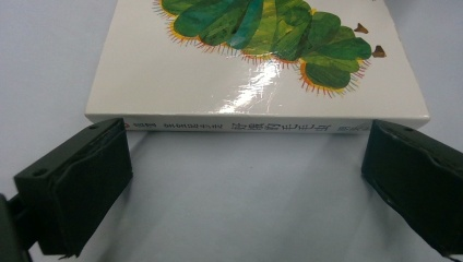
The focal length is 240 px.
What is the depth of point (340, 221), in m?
0.09
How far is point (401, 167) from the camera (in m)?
0.07
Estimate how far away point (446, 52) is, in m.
0.12
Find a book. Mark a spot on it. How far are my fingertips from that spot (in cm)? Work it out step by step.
Where the fingertips would meet: pixel (252, 135), depth ≈ 11.2 cm
Book: pixel (257, 70), depth ≈ 9.6 cm
Ahead = object depth - fingertip depth = 9.6 - 11.2 = -1.6 cm
Right of the fingertips ≈ 0.1 cm
Down from the fingertips ≈ -2.7 cm
Total distance = sqrt(ahead^2 + right^2 + down^2) = sqrt((-1.6)^2 + 0.1^2 + (-2.7)^2) = 3.1 cm
